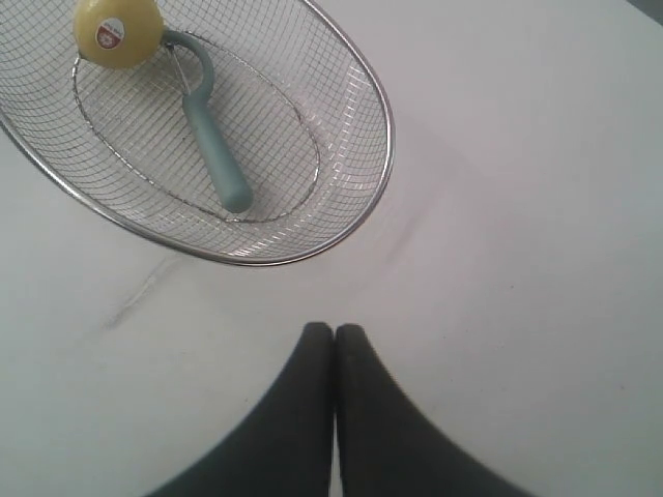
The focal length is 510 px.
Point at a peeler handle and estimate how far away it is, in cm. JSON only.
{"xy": [233, 191], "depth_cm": 37.5}
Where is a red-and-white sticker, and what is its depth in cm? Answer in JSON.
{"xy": [111, 30], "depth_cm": 36.7}
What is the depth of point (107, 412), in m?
0.352
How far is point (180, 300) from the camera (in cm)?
37.9
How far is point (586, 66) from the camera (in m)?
0.484
